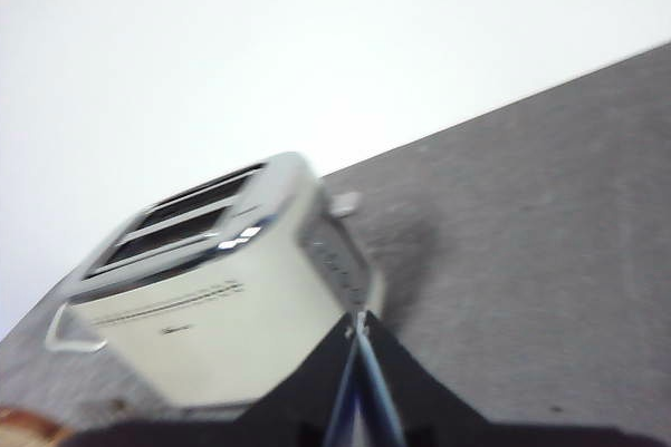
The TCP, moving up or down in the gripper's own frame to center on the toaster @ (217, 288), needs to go 10.8 centimeters down.
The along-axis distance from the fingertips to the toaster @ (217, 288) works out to 23.5 centimeters.
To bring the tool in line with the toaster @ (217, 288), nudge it left.
